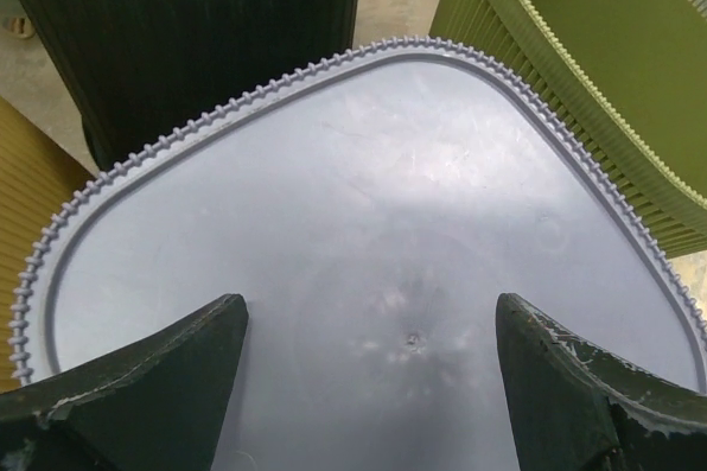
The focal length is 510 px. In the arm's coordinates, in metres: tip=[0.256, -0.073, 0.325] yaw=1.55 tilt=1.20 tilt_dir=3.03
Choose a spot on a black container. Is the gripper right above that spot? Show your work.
Black container: at (179, 14)
Going straight down, the gripper lands at: (362, 311)
Offset right in the image: about -0.079 m
Offset up in the image: about 0.128 m
Image right, in the arm's axes = (cos(yaw), sin(yaw)) = (cos(1.55), sin(1.55)) = (0.021, 1.000)
Image up, in the arm's axes = (-sin(yaw), cos(yaw)) = (-1.000, 0.021)
Move = offset right * image right + offset up * image up = -0.079 * (0.021, 1.000) + 0.128 * (-1.000, 0.021) = (-0.130, -0.076) m
Target = tip + move = (0.256, -0.073) + (-0.130, -0.076) = (0.126, -0.149) m
Distance to move = sqrt((-0.130)^2 + (-0.076)^2) = 0.151 m
Lined up (within 0.02 m)? 0.151 >= 0.02, so no
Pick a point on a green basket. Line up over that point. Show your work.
Green basket: at (700, 40)
Going straight down, the gripper lands at: (362, 311)
Offset right in the image: about 0.264 m
Offset up in the image: about 0.227 m
Image right, in the arm's axes = (cos(yaw), sin(yaw)) = (cos(1.55), sin(1.55)) = (0.021, 1.000)
Image up, in the arm's axes = (-sin(yaw), cos(yaw)) = (-1.000, 0.021)
Move = offset right * image right + offset up * image up = 0.264 * (0.021, 1.000) + 0.227 * (-1.000, 0.021) = (-0.221, 0.269) m
Target = tip + move = (0.256, -0.073) + (-0.221, 0.269) = (0.035, 0.196) m
Distance to move = sqrt((-0.221)^2 + 0.269^2) = 0.348 m
Lined up to begin with (within 0.02 m)? 0.348 >= 0.02, so no
